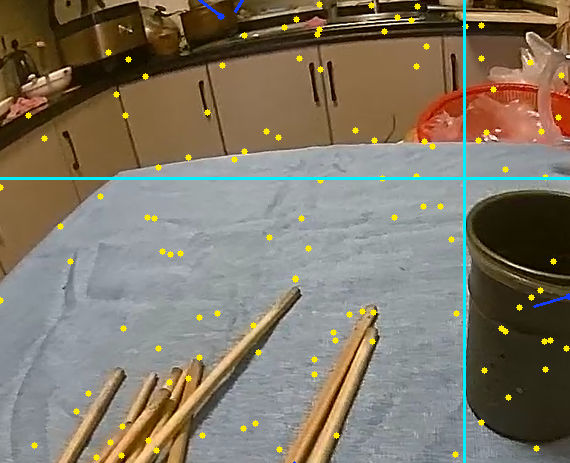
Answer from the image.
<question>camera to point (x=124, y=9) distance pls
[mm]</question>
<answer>approx. 1578 mm</answer>
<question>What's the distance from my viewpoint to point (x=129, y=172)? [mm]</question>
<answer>approx. 685 mm</answer>
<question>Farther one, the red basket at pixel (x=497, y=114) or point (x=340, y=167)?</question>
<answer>the red basket at pixel (x=497, y=114)</answer>
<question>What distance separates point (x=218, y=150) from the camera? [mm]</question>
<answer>approx. 1706 mm</answer>
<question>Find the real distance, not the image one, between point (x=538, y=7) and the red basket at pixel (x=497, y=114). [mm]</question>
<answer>approx. 1042 mm</answer>
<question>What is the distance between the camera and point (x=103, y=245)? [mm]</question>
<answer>approx. 493 mm</answer>
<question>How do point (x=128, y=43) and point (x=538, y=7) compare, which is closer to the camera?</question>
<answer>point (x=538, y=7)</answer>
